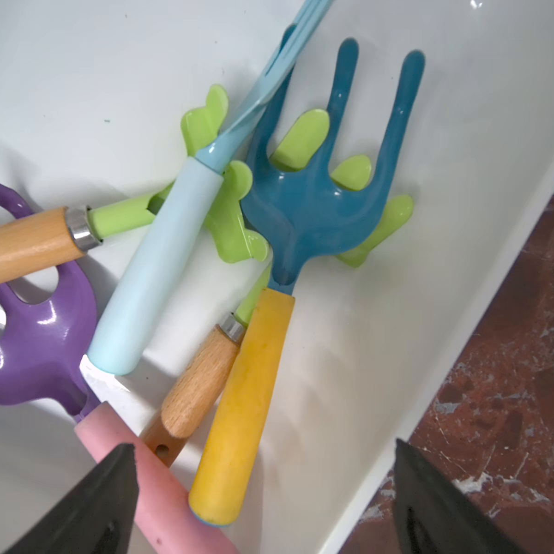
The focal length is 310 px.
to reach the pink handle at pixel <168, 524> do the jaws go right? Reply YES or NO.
NO

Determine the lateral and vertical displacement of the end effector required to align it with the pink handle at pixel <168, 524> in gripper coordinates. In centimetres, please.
left by 4.3 and down by 6.7

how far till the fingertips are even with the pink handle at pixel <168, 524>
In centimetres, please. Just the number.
1.7

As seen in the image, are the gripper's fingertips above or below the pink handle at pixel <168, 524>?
above

